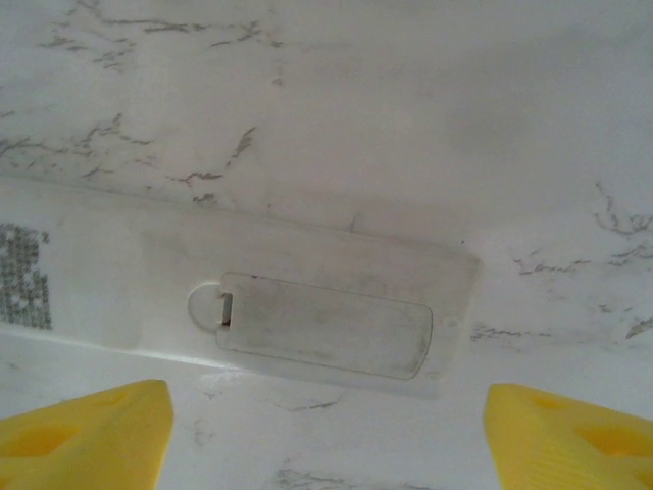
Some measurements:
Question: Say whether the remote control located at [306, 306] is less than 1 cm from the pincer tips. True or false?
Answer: false

